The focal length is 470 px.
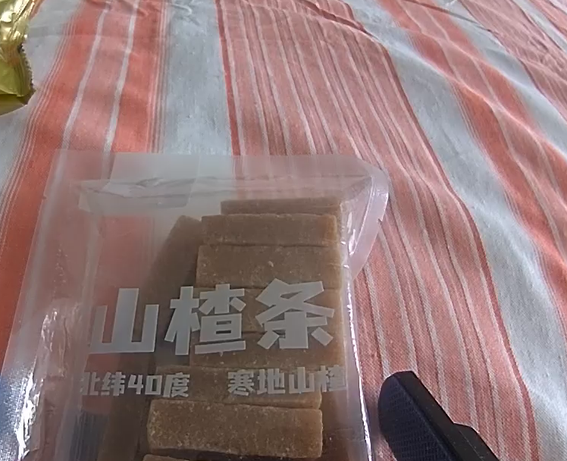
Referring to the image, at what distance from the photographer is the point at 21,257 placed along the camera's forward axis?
11.8 centimetres

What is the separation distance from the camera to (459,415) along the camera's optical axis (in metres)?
0.115

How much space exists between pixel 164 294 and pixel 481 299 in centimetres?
10.0

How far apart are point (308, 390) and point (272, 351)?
1.1 centimetres

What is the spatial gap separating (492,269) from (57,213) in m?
0.143

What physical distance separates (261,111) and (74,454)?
0.449ft

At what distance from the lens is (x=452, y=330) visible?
0.129 metres

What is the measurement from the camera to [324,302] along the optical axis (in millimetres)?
97

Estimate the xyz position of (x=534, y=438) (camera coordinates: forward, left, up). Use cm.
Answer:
(11.1, -7.6, -5.7)

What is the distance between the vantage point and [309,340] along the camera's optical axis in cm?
9.2

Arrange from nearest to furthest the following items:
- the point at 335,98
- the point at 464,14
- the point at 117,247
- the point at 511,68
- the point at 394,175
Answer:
1. the point at 117,247
2. the point at 394,175
3. the point at 335,98
4. the point at 511,68
5. the point at 464,14

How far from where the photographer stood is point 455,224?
0.510ft

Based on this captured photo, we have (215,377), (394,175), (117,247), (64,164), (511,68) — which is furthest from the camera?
(511,68)

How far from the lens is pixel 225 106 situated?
0.175 meters

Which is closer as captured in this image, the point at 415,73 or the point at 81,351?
the point at 81,351

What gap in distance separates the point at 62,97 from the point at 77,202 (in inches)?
2.36

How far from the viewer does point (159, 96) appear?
17.2 cm

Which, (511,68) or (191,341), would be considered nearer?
(191,341)

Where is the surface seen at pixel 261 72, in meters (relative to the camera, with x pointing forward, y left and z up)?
(0.193, 0.008, 0.068)

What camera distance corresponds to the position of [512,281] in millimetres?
145

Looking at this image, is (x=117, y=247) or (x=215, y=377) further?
(x=117, y=247)

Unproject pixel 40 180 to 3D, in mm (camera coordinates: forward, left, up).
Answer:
(137, 79, 17)

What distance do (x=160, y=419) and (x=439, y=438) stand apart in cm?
5.6
